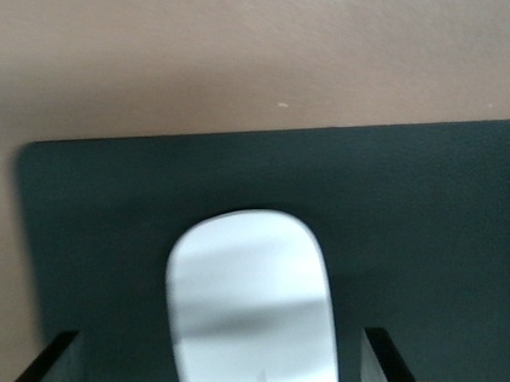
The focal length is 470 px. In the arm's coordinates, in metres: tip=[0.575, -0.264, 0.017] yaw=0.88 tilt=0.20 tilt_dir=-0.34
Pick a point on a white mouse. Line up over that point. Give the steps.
White mouse: pixel (249, 318)
Where the gripper would land: (225, 326)
Error right in the image ≈ 0.009 m
Error up in the image ≈ 0.003 m
Image right, in the arm's axes = (cos(yaw), sin(yaw)) = (cos(0.88), sin(0.88)) = (0.637, 0.771)
Image up, in the arm's axes = (-sin(yaw), cos(yaw)) = (-0.771, 0.637)
Move = error right · image right + error up · image up = 0.009 · (0.637, 0.771) + 0.003 · (-0.771, 0.637) = (0.003, 0.009) m
Target = tip + move = (0.575, -0.264) + (0.003, 0.009) = (0.578, -0.255) m
Distance to move = √(0.003² + 0.009²) = 0.009 m
Lined up to begin with (within 0.02 m)? 0.009 < 0.02, so yes
